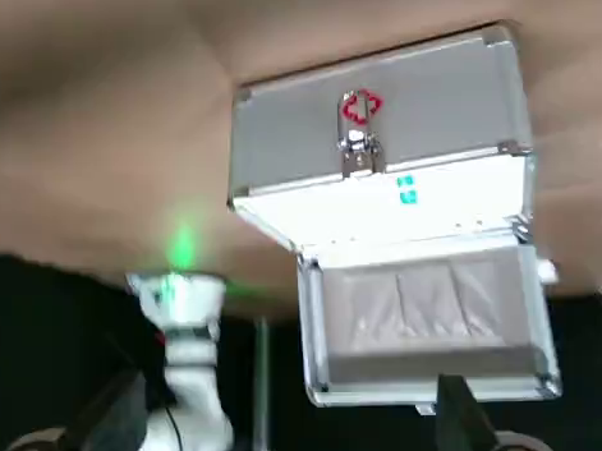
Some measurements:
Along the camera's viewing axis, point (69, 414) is 40.5 in out.
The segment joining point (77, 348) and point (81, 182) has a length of 21.4 in.
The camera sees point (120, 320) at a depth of 45.9 in.
